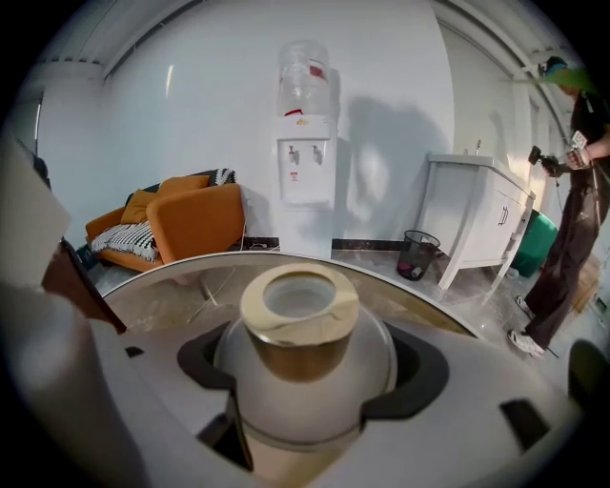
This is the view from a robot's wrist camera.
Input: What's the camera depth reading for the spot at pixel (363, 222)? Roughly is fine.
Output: Estimated at 1090 mm.
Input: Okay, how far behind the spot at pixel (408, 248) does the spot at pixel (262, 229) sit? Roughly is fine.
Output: By about 345 mm.
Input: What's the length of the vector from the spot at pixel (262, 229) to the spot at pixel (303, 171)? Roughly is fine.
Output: roughly 676 mm
